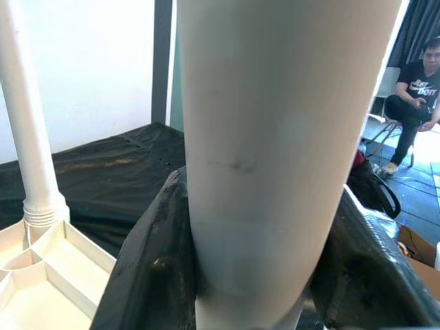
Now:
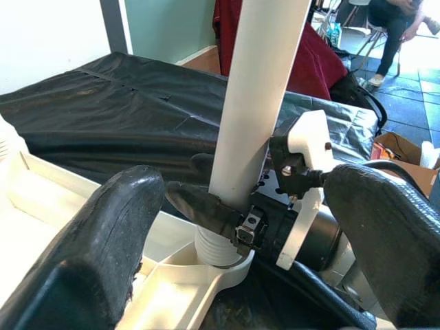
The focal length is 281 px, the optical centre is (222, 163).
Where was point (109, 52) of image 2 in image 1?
[150, 121]
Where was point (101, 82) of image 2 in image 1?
[141, 152]
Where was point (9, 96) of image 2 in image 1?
[59, 156]
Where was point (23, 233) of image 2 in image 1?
[60, 319]
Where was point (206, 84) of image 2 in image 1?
hidden
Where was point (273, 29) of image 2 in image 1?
hidden
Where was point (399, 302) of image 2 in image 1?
on the gripper
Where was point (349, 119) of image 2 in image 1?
hidden
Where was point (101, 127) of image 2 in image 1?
[137, 201]
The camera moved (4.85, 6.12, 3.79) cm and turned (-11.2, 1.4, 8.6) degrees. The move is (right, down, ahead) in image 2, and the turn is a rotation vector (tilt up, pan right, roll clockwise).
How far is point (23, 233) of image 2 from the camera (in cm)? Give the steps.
Same point in image 1: (60, 319)
Lens distortion: small
With the camera's turn undone = (60, 319) rotated by (11.2, -1.4, -8.6) degrees = (85, 275)
Shift in x = 85 - 23 = 62 px
Pixels from centre = 85 - 222 = -137 px
Depth = (focal length * move right - pixels from centre * move ahead) / shift = (281 * 4.85 - (-137) * 3.79) / 62 = (1362.85 - (-519.23)) / 62 = 1882.08 / 62 = 30.4 cm
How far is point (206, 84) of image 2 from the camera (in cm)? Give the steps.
Same point in image 1: hidden, so can't triangulate
Depth by eye ≈ 68.3 cm
